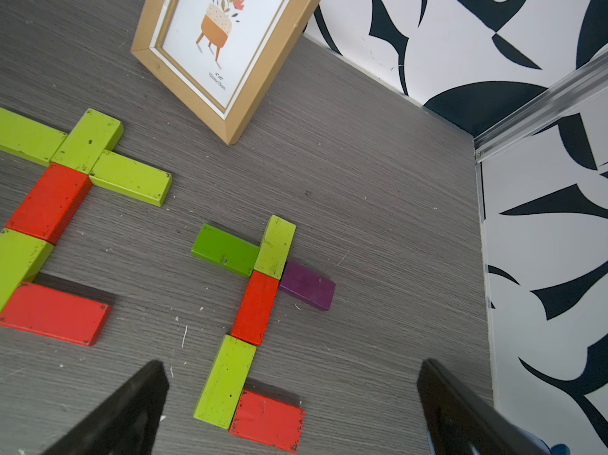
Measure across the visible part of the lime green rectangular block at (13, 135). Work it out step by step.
Actual size ≈ 3.3 cm
Opposite edges: (7, 152), (22, 116)
Apparent size = √((22 − 7)² + (152 − 116)²) = 39 px
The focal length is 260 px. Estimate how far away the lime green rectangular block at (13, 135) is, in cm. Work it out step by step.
Distance from the camera = focal length × actual size / apparent size = 260 × 3.3 / 39 = 22.0 cm
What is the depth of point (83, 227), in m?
0.229
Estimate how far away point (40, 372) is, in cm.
19.3
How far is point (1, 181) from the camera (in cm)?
22.3
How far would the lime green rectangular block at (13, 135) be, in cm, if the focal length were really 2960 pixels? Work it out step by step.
Distance from the camera = focal length × actual size / apparent size = 2960 × 3.3 / 39 = 250.5 cm
